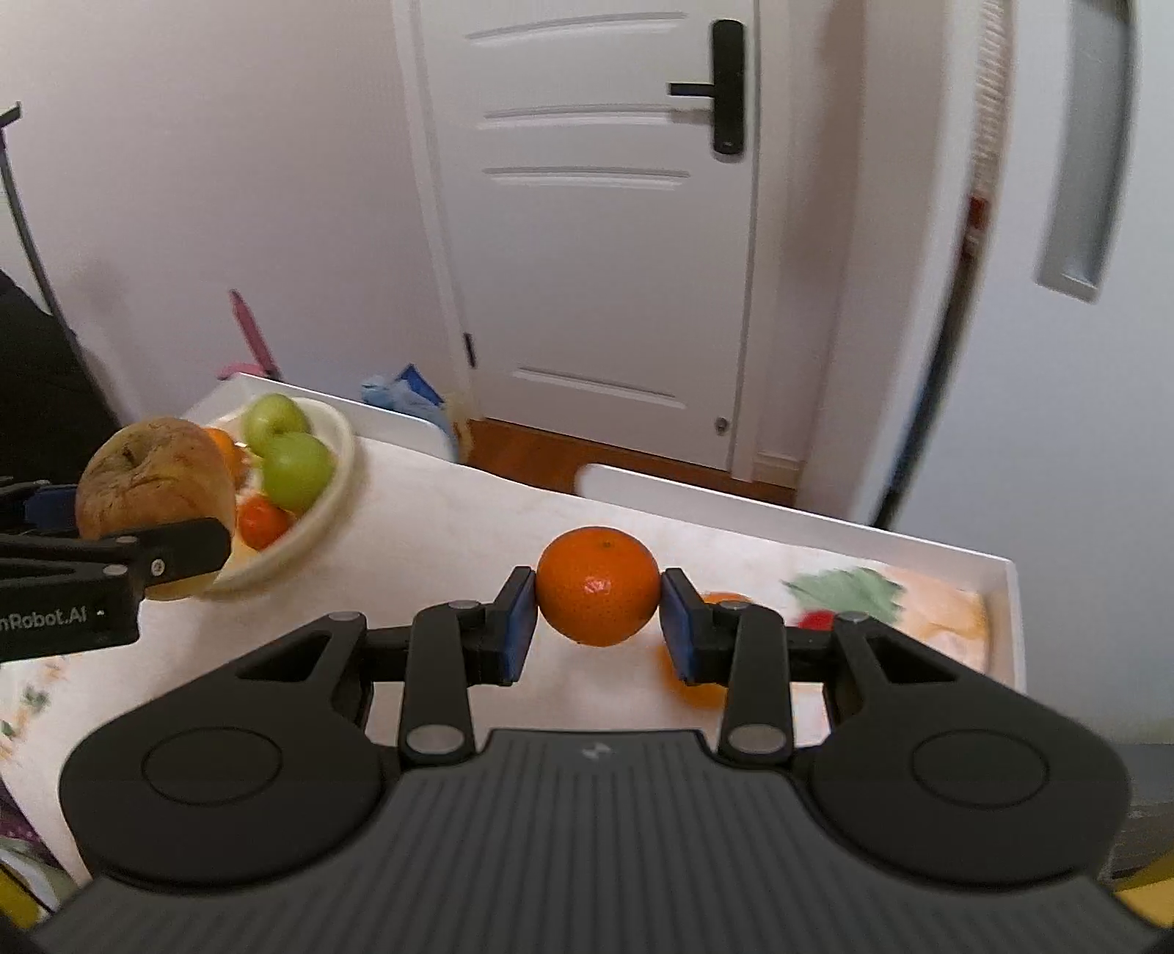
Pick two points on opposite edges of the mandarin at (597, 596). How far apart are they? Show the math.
Real span ≈ 3.2 cm
Opposite edges: (595, 646), (601, 527)
Apparent span = √((601 − 595)² + (646 − 527)²) = 119 px
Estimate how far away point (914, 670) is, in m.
0.07
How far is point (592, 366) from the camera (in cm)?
142.8
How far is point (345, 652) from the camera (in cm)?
7.7
